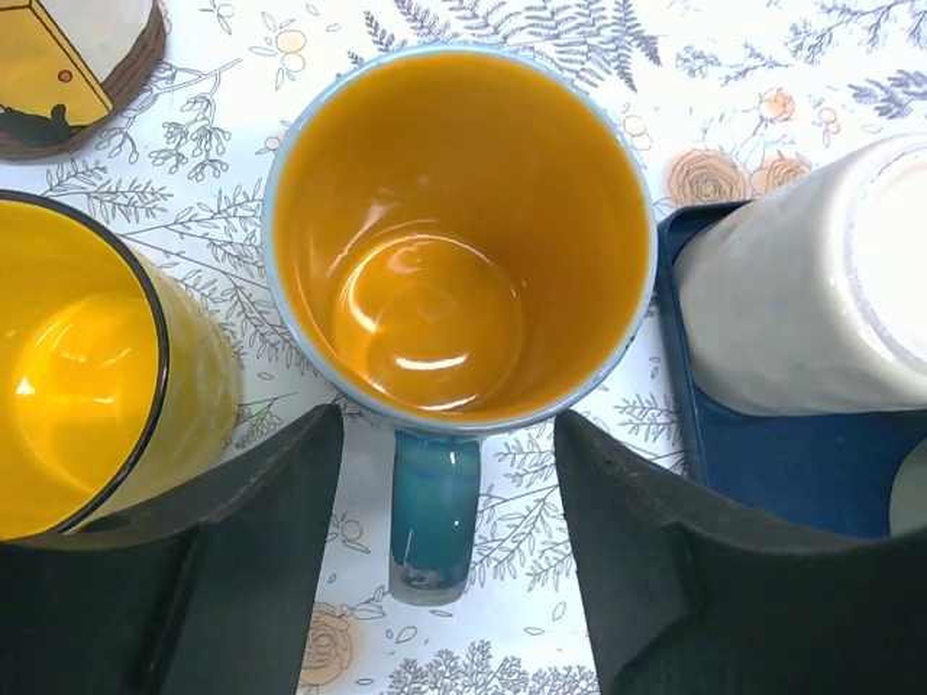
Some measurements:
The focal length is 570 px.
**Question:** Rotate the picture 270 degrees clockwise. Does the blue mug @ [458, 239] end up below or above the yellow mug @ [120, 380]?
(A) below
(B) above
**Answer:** (B) above

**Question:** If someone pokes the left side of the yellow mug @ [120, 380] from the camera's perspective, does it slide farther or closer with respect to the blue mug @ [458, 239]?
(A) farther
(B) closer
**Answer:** (B) closer

